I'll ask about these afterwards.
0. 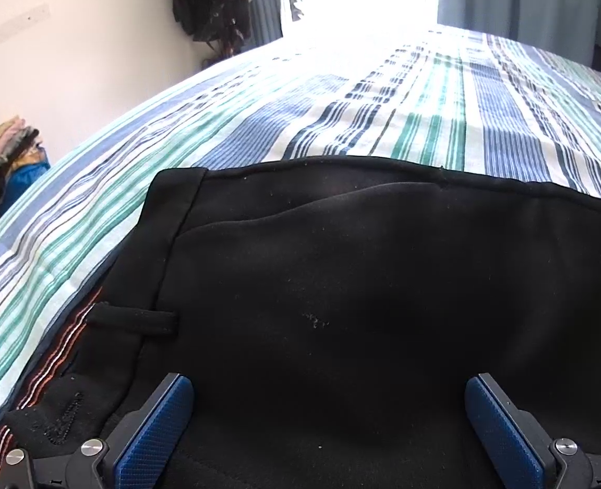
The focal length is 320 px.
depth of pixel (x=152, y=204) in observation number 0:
0.171 metres.
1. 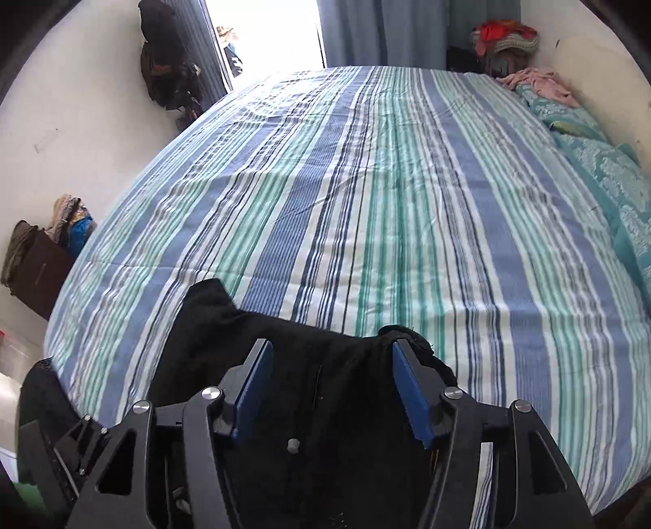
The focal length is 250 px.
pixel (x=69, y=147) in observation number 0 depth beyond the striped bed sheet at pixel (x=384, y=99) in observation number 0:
1.051 metres.
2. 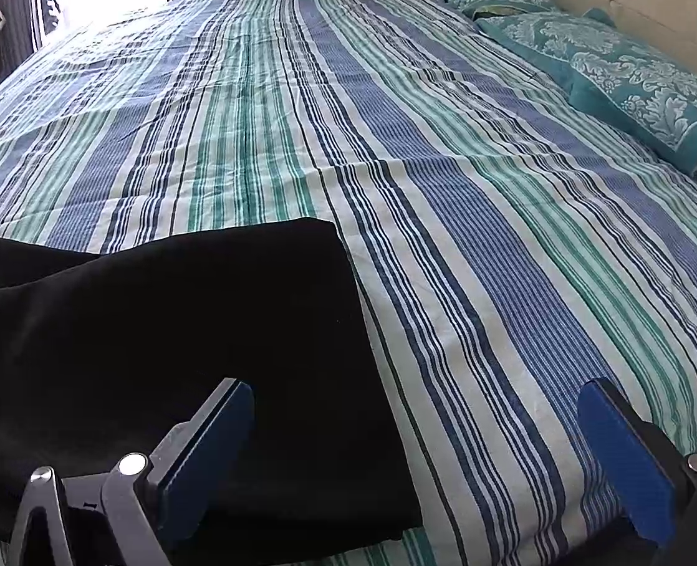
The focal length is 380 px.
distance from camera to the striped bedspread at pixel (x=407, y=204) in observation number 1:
0.363 metres.
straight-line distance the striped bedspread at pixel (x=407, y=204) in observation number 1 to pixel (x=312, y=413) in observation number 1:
0.317 metres.
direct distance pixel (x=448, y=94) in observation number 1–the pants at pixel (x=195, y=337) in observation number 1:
1.048 metres.
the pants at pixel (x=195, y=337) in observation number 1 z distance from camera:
0.240 metres.
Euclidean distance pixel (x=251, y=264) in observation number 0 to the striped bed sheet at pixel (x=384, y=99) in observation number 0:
0.235 metres.
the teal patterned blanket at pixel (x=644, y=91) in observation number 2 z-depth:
0.365 metres.
